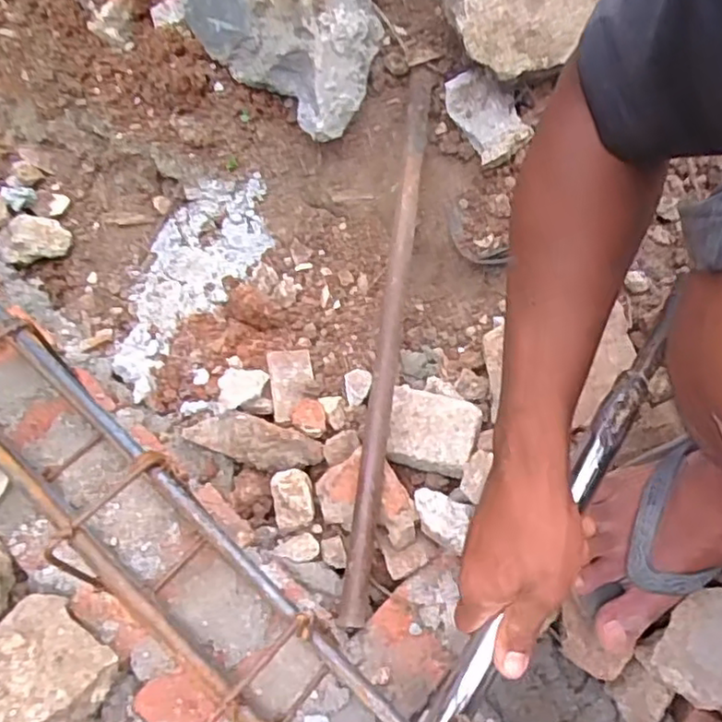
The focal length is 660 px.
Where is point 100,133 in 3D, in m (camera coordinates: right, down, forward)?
(-0.301, -0.264, 0.776)

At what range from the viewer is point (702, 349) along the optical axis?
0.781 ft

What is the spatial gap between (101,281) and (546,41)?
55.8cm

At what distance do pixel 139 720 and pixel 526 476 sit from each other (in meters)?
0.378

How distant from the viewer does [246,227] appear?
2.476ft

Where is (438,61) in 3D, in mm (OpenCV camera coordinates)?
(81, -313, 683)

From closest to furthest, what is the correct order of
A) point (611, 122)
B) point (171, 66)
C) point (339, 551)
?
point (611, 122) < point (339, 551) < point (171, 66)

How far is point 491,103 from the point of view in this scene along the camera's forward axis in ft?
2.110

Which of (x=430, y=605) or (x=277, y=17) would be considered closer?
(x=430, y=605)

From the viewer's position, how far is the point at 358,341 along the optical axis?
2.342 ft

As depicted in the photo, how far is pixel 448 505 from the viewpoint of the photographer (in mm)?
587

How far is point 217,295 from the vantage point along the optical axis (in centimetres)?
73.2

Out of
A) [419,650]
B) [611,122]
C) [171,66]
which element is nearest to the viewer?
[611,122]

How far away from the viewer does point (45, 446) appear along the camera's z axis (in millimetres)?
638

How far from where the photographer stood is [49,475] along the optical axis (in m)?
0.618

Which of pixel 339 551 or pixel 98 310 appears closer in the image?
pixel 339 551

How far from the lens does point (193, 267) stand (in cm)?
76.5

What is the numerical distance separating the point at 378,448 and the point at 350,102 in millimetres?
358

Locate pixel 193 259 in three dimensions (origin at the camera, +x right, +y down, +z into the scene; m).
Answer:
(-0.192, -0.117, 0.768)

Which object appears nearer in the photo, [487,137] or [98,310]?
[487,137]

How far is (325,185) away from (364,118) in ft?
0.275

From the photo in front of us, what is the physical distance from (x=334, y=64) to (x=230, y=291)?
25.5 cm

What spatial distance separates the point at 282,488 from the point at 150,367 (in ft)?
0.695
